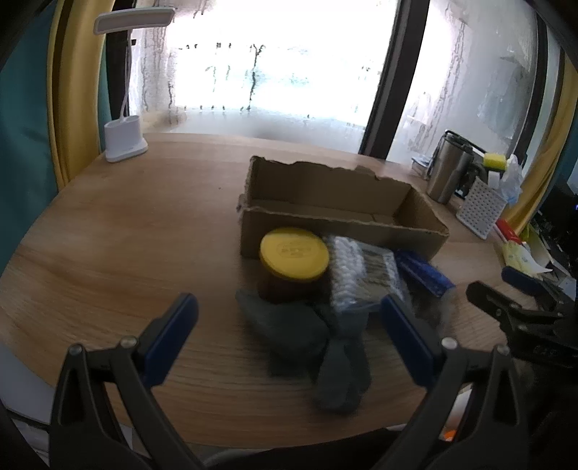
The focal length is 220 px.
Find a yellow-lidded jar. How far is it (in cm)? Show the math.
Pixel: (293, 256)
Endpoints: (263, 264), (327, 266)
Span in pixels = √((327 − 263)² + (266 − 264)²) = 64 px
True span ≈ 5.2 cm
Distance from the camera = focal length × true span ÷ span in pixels = 220 × 5.2 ÷ 64 = 17.9 cm
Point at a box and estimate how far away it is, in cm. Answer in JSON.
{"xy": [382, 211], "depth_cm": 35.3}
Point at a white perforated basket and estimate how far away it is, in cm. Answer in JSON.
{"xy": [476, 209], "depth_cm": 37.3}
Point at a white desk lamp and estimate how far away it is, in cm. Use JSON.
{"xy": [125, 141], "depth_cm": 35.8}
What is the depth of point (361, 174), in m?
0.309
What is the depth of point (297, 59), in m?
0.448
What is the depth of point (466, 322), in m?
0.217
